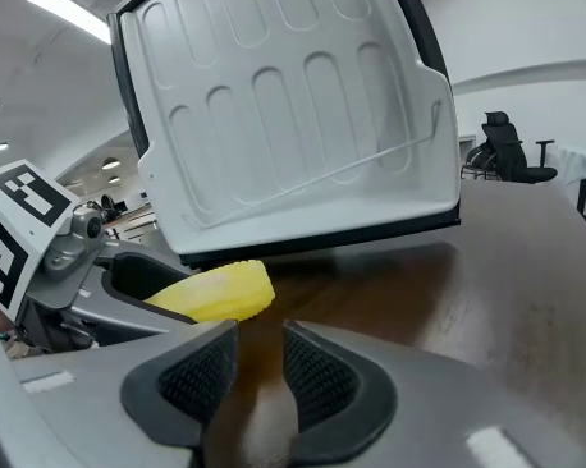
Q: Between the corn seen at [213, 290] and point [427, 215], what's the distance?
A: around 9.0 inches
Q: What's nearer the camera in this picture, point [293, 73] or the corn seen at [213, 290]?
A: the corn seen at [213, 290]
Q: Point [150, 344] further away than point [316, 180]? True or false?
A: false
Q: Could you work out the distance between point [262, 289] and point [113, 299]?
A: around 4.3 inches
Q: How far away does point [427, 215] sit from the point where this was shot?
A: around 7.8 inches
